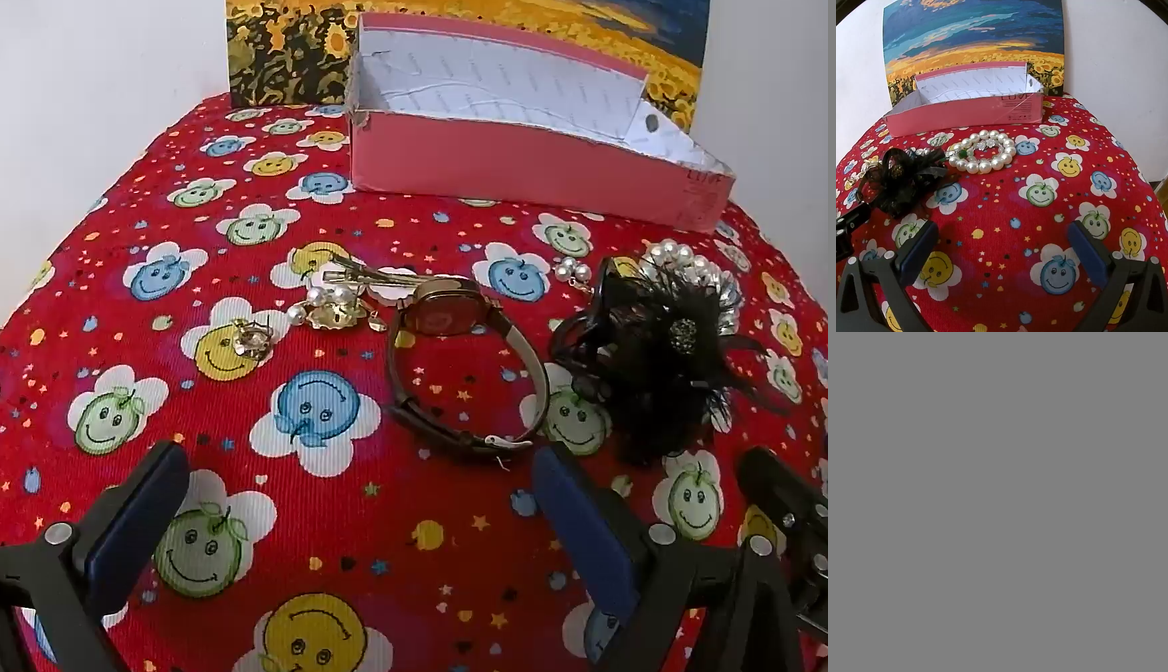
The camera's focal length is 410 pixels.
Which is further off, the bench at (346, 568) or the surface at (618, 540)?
The bench at (346, 568)
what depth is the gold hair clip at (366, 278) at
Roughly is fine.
Roughly 17 cm
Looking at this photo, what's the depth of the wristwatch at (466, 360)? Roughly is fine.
Roughly 15 cm
